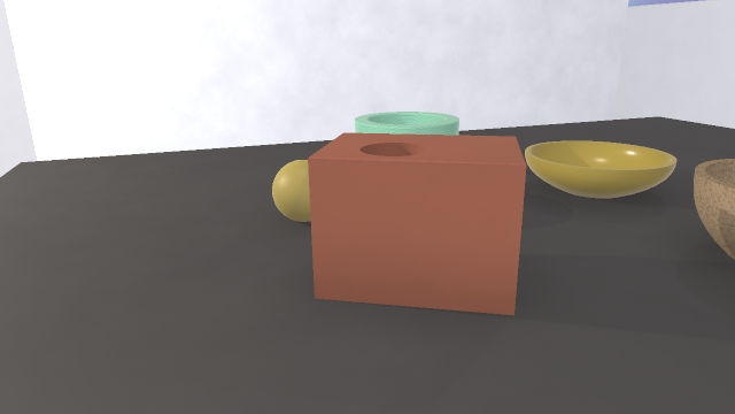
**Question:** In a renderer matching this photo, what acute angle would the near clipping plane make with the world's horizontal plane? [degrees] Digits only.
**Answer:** 72

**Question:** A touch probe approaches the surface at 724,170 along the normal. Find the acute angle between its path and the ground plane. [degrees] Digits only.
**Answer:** 4

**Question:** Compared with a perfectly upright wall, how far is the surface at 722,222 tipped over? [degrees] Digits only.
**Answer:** 20

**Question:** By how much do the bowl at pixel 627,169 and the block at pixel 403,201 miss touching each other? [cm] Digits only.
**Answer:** 11.9

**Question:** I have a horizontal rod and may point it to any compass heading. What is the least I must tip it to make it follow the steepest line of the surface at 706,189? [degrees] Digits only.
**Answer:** 86

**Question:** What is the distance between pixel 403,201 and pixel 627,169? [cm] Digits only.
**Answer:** 21.9

